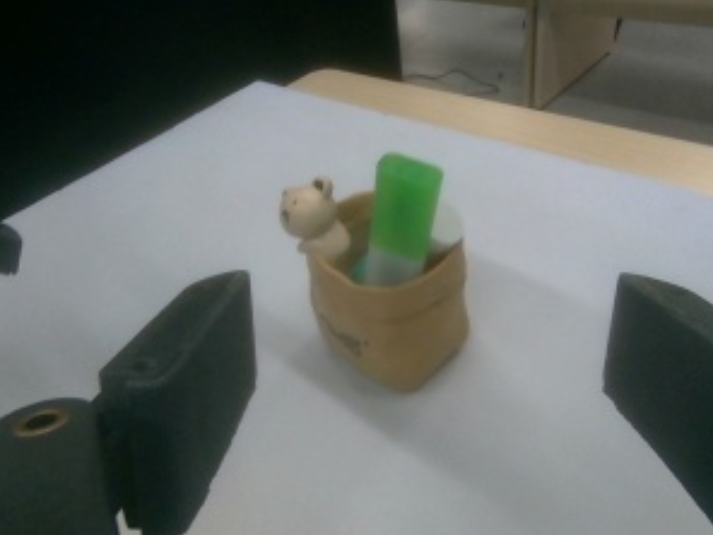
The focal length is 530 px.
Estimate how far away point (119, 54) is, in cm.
83.5
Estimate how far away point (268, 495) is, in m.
0.241
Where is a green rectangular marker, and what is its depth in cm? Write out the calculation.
Position in the image: (403, 213)
Opposite edges: (371, 216), (432, 229)
Apparent span = √((432 − 371)² + (229 − 216)²) = 62 px
Actual span ≈ 2.5 cm
Depth = focal length × actual span / apparent span = 530 × 2.5 / 62 = 21.4 cm
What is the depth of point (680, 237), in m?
0.326
